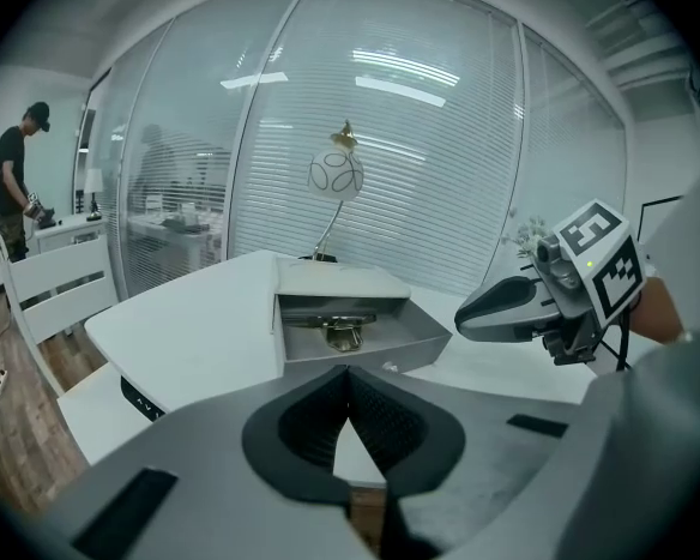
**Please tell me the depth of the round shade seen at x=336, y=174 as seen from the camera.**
33.0 cm

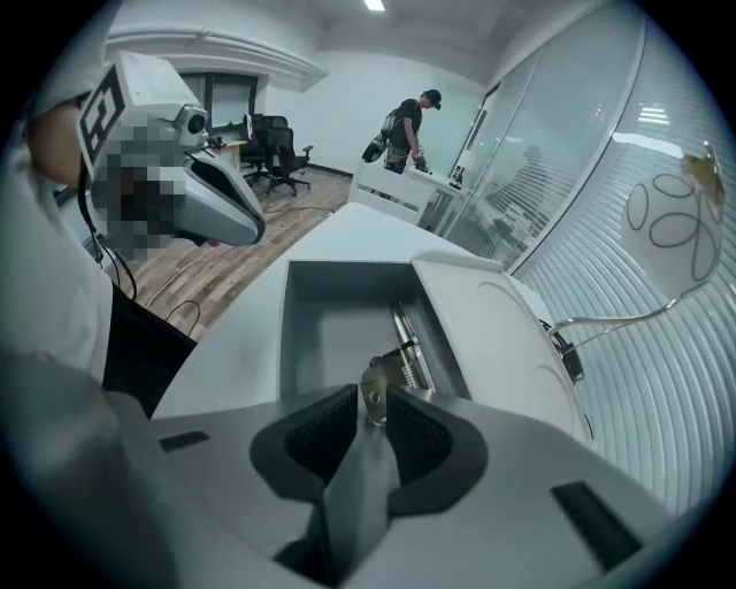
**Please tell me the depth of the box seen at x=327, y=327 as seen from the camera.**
16.0 cm

